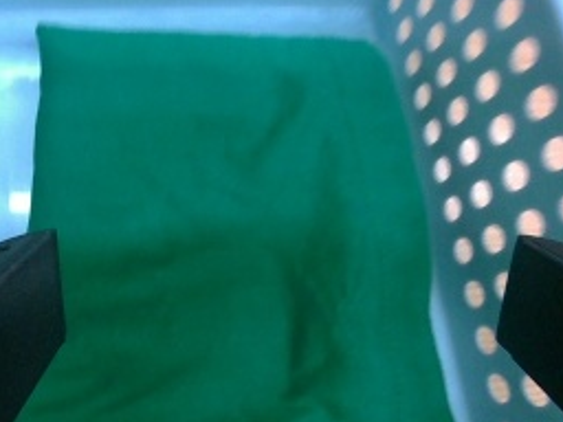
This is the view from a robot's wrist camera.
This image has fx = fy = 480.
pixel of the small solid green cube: no small solid green cube in view
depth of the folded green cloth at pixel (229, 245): 0.153 m
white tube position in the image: no white tube visible
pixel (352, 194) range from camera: 0.161 m
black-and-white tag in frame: no
